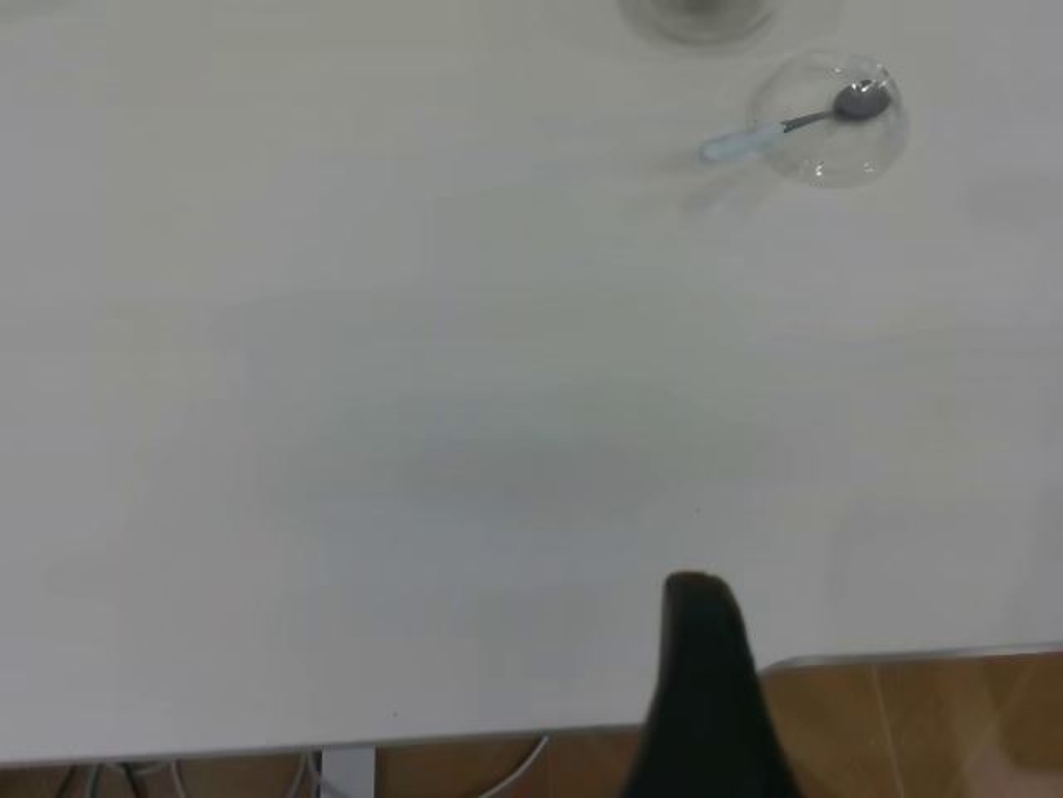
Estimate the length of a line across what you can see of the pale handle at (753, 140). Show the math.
True size ≈ 5.0 cm
Opposite edges: (702, 155), (785, 131)
Size in the image = √((785 - 702)² + (155 - 131)²) = 86 px
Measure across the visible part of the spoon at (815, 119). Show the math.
True size ≈ 11.3 cm
Opposite edges: (709, 161), (886, 91)
Size in the image = √((886 - 709)² + (161 - 91)²) = 190 px
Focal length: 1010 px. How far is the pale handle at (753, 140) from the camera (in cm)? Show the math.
Depth = focal length · true size / size in the image = 1010 · 5.0 / 86 = 58.7 cm
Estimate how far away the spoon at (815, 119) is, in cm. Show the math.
Depth = focal length · true size / size in the image = 1010 · 11.3 / 190 = 60.1 cm
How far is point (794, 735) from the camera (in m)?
1.21
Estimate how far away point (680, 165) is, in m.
0.58
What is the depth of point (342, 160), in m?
0.58
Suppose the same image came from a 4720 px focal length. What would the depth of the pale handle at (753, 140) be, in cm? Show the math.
Depth = focal length · true size / size in the image = 4720 · 5.0 / 86 = 274.4 cm
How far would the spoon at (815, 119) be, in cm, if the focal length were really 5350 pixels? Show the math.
Depth = focal length · true size / size in the image = 5350 · 11.3 / 190 = 318.2 cm
